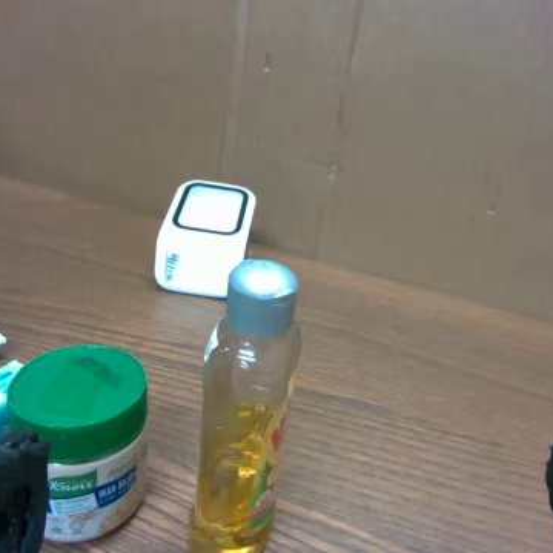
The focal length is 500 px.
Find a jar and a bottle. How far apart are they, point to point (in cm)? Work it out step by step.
Jar: pixel (77, 392), depth ≈ 24.7 cm
Bottle: pixel (255, 340), depth ≈ 21.7 cm
Offset across the image ≈ 9.7 cm
Depth offset = 24.7 − 21.7 = 3.0 cm
Straight-line distance = √(offset across the image² + depth offset²) = √(9.7² + 3.0²) = 10.2 cm
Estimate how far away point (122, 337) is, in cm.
43.4
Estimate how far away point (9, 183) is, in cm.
73.9
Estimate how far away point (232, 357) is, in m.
0.219
